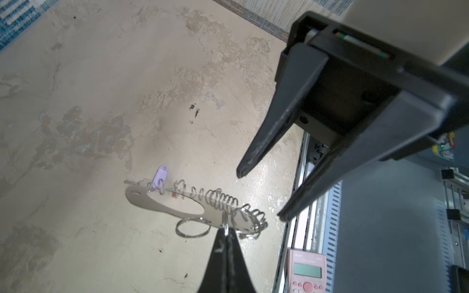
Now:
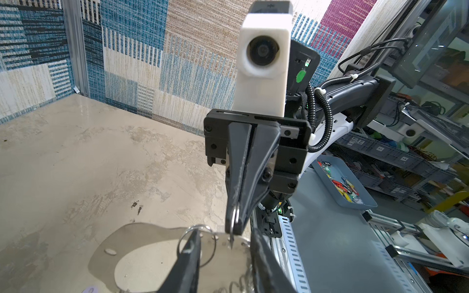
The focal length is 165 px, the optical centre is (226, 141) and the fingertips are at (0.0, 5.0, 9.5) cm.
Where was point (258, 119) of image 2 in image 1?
[411, 72]
